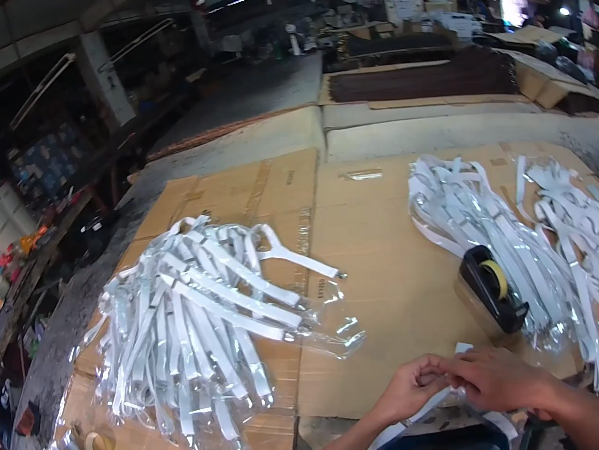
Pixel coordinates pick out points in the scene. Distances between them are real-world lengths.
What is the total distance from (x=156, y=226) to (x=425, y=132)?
1.147 meters

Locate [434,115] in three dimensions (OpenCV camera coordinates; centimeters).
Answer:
(60.7, -49.7, 111.9)

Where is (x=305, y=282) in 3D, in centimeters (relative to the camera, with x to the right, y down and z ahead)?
(1.4, 13.7, 66.9)

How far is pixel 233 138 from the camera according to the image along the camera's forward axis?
147.0cm

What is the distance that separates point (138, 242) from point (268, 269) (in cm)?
64.6

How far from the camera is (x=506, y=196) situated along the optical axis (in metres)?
0.666

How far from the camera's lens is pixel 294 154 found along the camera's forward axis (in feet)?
3.734

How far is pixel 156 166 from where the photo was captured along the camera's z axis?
5.151ft

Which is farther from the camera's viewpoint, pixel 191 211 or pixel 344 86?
pixel 344 86

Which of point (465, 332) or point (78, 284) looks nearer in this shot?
point (465, 332)

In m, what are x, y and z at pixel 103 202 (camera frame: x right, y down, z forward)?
(-1.431, -0.171, 1.719)

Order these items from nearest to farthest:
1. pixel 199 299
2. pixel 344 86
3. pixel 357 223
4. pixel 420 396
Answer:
pixel 420 396, pixel 199 299, pixel 357 223, pixel 344 86

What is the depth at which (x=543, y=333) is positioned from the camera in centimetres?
37.5

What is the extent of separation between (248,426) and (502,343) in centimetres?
50.3

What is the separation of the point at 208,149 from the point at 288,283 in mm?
1125

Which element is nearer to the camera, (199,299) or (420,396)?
(420,396)

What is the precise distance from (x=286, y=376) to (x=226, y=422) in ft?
0.511

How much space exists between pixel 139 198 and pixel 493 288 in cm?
150.5

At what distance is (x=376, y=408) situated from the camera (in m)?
0.301

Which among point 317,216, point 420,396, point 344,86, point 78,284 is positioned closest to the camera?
point 420,396

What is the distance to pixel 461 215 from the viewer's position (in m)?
0.629

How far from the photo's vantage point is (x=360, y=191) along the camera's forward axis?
2.809 ft

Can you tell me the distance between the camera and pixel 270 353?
54.7cm
